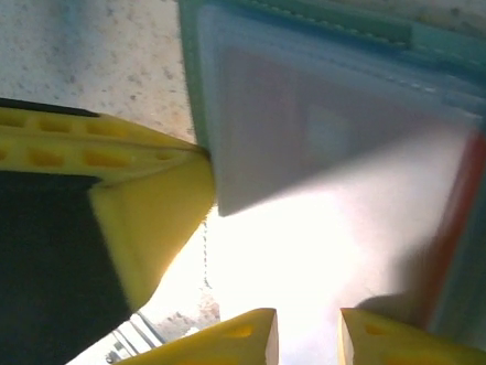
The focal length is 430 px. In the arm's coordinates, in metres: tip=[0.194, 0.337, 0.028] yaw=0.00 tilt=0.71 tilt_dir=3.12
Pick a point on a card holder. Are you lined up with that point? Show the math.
Card holder: pixel (476, 66)
Going straight down, the gripper lands at: (326, 313)
Gap right in the image ≈ 0.021 m
Gap up in the image ≈ 0.057 m
Image right, in the arm's axes = (cos(yaw), sin(yaw)) = (cos(0.00), sin(0.00)) = (1.000, 0.000)
Image up, in the arm's axes = (-sin(yaw), cos(yaw)) = (0.000, 1.000)
Move = gap right × image right + gap up × image up = 0.021 × (1.000, 0.000) + 0.057 × (0.000, 1.000) = (0.021, 0.057) m
New position = tip + move = (0.194, 0.337) + (0.021, 0.057) = (0.215, 0.394) m
Length of the move = √(0.021² + 0.057²) = 0.061 m
Lined up (within 0.02 m)? 0.061 ≥ 0.02, so no
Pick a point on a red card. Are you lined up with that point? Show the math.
Red card: pixel (456, 216)
Going straight down, the gripper lands at: (326, 313)
Gap right in the image ≈ 0.026 m
Gap up in the image ≈ 0.036 m
Image right, in the arm's axes = (cos(yaw), sin(yaw)) = (cos(0.00), sin(0.00)) = (1.000, 0.000)
Image up, in the arm's axes = (-sin(yaw), cos(yaw)) = (0.000, 1.000)
Move = gap right × image right + gap up × image up = 0.026 × (1.000, 0.000) + 0.036 × (0.000, 1.000) = (0.026, 0.036) m
New position = tip + move = (0.194, 0.337) + (0.026, 0.036) = (0.220, 0.373) m
Length of the move = √(0.026² + 0.036²) = 0.044 m
Lined up (within 0.02 m)? 0.044 ≥ 0.02, so no
